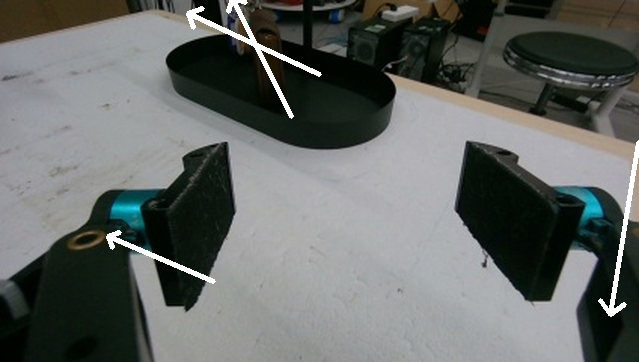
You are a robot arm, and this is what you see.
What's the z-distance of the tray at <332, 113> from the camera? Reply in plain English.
The camera is 36.0 cm from the tray at <332, 113>.
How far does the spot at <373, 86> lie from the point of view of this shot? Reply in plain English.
About 39.6 cm.
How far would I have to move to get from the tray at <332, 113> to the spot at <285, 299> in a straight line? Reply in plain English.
Straight line: 22.1 cm.
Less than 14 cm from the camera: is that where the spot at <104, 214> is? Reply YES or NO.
YES.
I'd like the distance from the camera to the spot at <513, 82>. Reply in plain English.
Looks like 192.7 cm.
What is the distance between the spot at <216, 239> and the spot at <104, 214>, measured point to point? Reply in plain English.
Straight line: 2.8 cm.
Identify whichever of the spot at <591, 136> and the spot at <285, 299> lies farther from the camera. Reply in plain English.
The spot at <591, 136> is further away.
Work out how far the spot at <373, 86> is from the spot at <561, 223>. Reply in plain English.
~34.7 cm
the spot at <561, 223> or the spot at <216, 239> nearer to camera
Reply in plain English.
That would be the spot at <561, 223>.
